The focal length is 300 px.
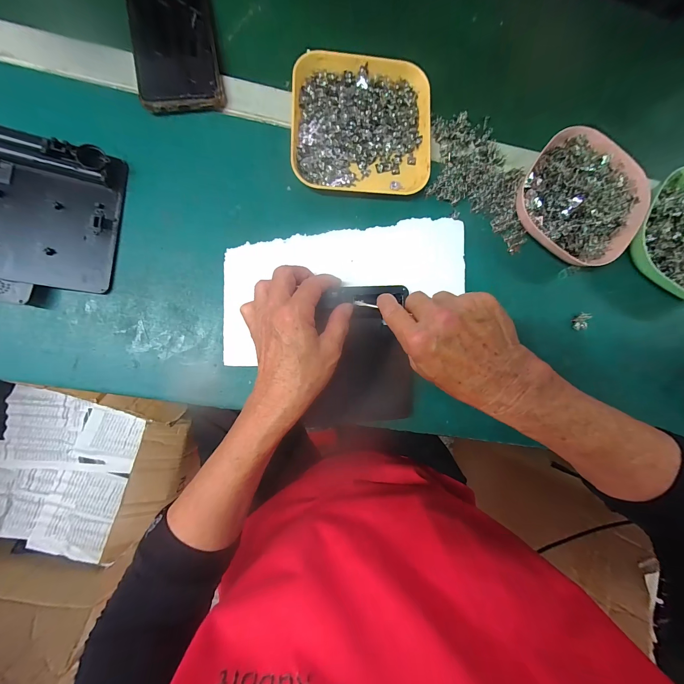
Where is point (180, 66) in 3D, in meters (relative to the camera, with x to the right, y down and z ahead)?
(-0.159, -0.271, 0.292)

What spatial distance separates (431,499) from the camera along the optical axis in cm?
31.1

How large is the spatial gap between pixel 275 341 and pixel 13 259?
0.254 metres

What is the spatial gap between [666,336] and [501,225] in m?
0.252

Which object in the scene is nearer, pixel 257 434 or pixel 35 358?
pixel 257 434

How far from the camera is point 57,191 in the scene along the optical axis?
274mm

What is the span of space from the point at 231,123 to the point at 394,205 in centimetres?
19.1

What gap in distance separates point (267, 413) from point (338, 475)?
182 millimetres

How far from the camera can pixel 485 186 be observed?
32.8cm

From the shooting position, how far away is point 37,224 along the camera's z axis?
0.884 ft

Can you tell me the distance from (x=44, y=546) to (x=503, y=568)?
2.904 ft

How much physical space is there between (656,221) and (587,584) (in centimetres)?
62.6

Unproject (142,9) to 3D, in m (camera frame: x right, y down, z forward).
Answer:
(-0.197, -0.328, 0.293)

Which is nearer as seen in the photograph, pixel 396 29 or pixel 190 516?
pixel 190 516

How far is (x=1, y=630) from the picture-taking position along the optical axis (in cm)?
48.1

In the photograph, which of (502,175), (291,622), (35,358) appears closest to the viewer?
(291,622)

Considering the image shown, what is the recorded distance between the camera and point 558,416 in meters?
0.212

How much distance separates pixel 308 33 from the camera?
0.334m

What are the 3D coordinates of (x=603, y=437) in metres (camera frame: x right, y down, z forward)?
(0.186, 0.067, 0.210)

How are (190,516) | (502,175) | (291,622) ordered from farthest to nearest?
(502,175) > (190,516) > (291,622)

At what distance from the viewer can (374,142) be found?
32.0 cm

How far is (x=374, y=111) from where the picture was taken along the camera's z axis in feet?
1.043
